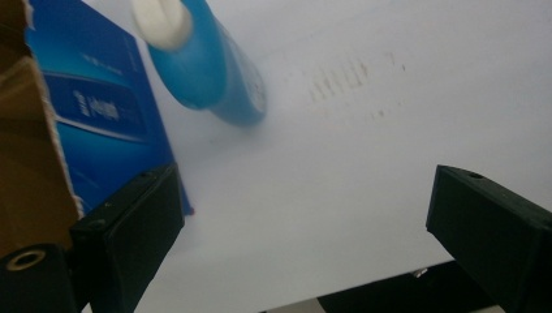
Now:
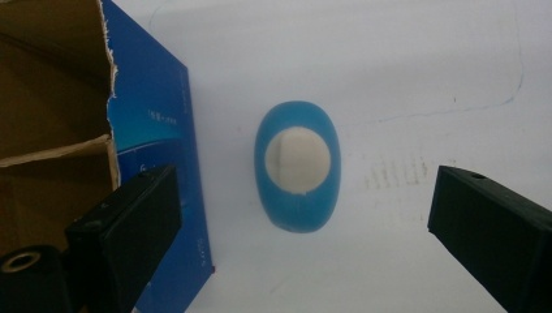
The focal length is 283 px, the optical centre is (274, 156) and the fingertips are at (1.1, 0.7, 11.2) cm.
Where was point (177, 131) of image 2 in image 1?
[124, 81]
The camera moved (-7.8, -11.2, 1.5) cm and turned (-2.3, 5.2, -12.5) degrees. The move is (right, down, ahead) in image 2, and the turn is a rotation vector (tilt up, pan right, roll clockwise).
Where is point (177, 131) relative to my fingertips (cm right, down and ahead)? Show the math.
Same point in image 1: (124, 81)
Lens distortion: small
Corrected for the turn = (124, 81) rotated by (2.3, -5.2, 12.5) degrees = (110, 29)
Disparity in y = 29 - 131 = -102 px
Pixels from centre = 29 - 156 = -127 px
Depth = (focal length * move down - pixels from centre * move ahead) / disparity = (283 * (-11.2) - (-127) * 1.5) / (-102) = (-3169.6 - (-190.5)) / (-102) = -2979.1 / (-102) = 29.2 cm
Right of the camera = (x - centre x) * depth / focal length = (177 - 274) * 29.2 / 283 = -10.0 cm
Down from the camera = (y - centre y) * depth / focal length = (131 - 156) * 29.2 / 283 = -2.6 cm
From the fingertips = (right, down, depth) - fingertips = (-10.0, -2.6, 29.2) - (1.1, 0.7, 11.2) = (-11.1, -3.3, 18.0) cm
Between the fingers? no
